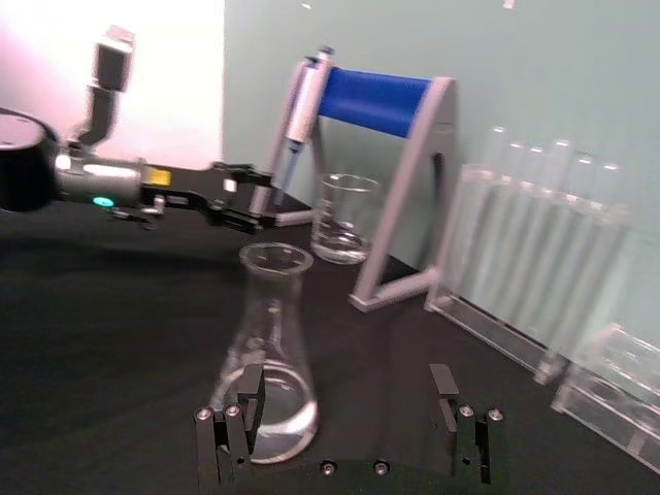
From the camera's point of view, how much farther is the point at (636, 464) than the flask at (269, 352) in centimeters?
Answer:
6.0 centimetres.
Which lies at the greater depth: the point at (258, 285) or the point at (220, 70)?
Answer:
The point at (220, 70).
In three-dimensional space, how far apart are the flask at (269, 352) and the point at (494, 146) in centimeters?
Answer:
32.2 centimetres.
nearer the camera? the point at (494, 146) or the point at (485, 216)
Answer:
The point at (494, 146).
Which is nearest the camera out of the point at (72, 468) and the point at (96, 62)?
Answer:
The point at (72, 468).
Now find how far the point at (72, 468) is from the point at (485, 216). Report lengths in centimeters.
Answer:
46.9 centimetres.
